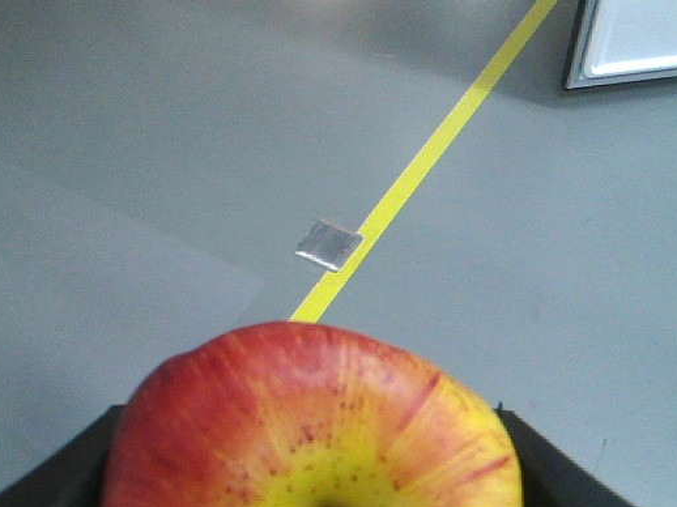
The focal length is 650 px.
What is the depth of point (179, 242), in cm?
152.1
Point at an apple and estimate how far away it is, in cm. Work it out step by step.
Pixel: (303, 477)
Endpoints: (105, 474), (519, 474)
Size in the image = 519 - 105 = 414 px
True size ~ 6.2 cm
Distance = focal length * true size / size in the image = 650 * 6.2 / 414 = 9.7 cm
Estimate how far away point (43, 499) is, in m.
0.088
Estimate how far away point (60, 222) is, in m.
1.608
